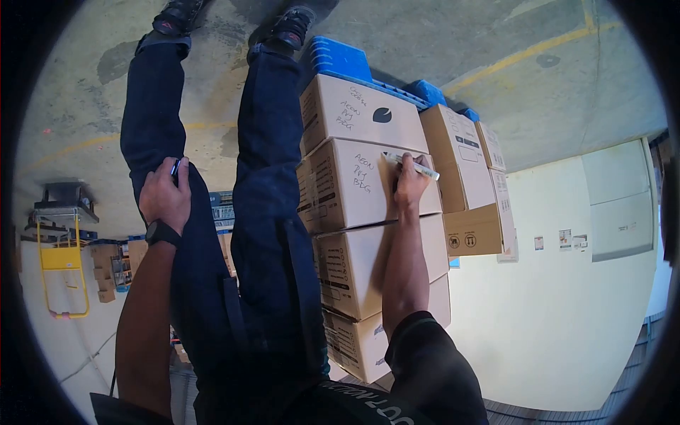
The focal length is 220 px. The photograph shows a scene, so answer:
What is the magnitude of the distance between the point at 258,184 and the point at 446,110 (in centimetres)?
67.0

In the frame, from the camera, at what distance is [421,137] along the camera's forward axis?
627 mm

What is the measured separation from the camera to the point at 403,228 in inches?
16.98

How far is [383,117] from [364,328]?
0.506 meters

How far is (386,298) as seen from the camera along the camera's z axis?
14.70 inches

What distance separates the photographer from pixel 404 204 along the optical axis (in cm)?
44.9

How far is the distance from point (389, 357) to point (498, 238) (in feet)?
2.736

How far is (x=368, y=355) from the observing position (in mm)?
393

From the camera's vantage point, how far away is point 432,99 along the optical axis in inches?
28.21

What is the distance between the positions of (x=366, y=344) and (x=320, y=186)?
14.02 inches

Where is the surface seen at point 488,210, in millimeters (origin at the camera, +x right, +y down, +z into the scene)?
(627, -4, 813)

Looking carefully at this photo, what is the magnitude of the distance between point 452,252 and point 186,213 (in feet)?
3.568

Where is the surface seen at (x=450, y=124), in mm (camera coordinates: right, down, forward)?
(361, -300, 654)

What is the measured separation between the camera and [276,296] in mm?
367

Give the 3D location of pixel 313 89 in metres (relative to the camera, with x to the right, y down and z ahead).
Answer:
(-0.079, -0.293, 0.462)

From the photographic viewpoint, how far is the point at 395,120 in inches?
21.93

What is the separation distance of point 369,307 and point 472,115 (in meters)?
1.154

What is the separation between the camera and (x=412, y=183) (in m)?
0.441
